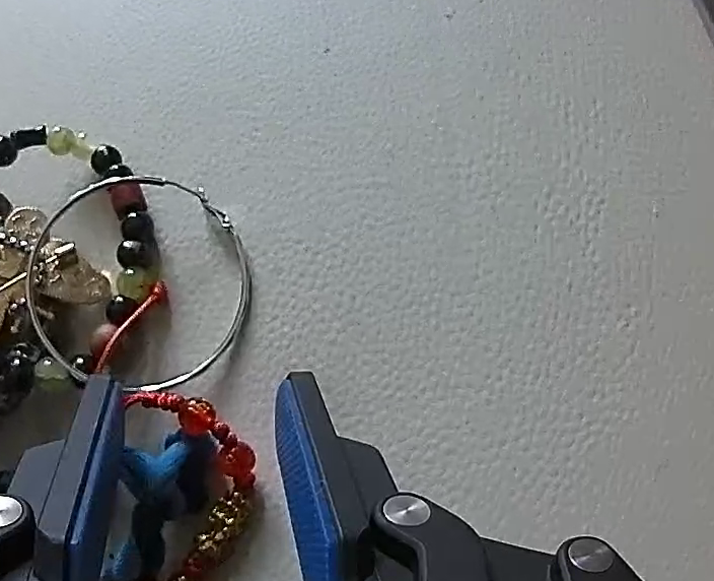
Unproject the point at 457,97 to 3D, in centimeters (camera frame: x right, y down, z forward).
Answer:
(2.5, -4.4, 14.2)

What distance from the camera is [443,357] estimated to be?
0.127m

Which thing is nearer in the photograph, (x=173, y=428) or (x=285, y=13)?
(x=173, y=428)

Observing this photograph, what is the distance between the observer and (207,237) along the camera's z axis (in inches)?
5.52

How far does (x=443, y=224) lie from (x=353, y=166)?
0.98 inches

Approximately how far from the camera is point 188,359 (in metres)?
0.133

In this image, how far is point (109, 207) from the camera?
145mm

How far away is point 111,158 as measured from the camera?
14.5cm

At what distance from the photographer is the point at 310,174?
0.141 metres

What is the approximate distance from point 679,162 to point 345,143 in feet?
0.263

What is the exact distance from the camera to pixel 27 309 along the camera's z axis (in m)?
0.129

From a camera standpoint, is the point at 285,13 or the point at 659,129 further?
the point at 285,13

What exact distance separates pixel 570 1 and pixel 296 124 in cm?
8.0

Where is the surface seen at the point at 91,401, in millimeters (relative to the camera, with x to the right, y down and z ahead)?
(-45, 20, 100)

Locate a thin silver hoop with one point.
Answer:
[138,280]

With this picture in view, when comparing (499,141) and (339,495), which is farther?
(499,141)

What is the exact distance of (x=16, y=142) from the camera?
137 millimetres

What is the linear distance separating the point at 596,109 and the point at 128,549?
13.9 cm
